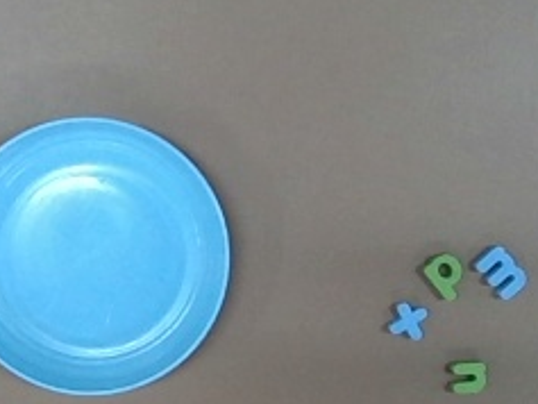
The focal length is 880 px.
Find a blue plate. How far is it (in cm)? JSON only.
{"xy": [87, 241], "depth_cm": 64.4}
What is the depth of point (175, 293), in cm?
64.8
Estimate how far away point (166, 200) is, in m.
0.639
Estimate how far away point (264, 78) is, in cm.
63.6
